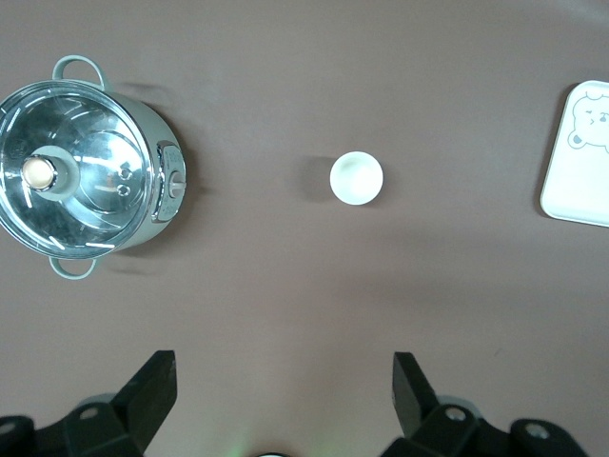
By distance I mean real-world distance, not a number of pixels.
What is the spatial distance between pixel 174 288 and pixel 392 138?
1.508 ft

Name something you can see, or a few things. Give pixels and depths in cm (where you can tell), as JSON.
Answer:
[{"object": "pot", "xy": [87, 167]}, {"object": "tray", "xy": [580, 162], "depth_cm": 59.6}]

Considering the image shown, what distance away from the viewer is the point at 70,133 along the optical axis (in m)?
0.539

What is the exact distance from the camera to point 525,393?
0.668 metres

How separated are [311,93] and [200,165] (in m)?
0.221

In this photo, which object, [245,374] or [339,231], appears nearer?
[339,231]

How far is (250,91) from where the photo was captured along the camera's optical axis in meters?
0.604

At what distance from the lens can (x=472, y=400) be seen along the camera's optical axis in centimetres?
67.4

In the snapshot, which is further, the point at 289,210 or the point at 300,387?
the point at 300,387

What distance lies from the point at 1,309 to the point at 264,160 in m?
0.560

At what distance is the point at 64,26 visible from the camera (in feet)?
1.955

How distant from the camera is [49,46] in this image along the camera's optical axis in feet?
1.974

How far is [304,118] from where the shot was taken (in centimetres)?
60.8

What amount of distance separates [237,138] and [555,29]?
1.749ft

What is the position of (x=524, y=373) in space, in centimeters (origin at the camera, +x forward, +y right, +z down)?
(66.3, 39.4, 25.6)

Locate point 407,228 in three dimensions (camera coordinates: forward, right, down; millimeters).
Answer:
(630, 171, -6)

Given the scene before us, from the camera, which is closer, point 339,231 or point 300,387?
point 339,231

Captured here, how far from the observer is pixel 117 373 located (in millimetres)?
687
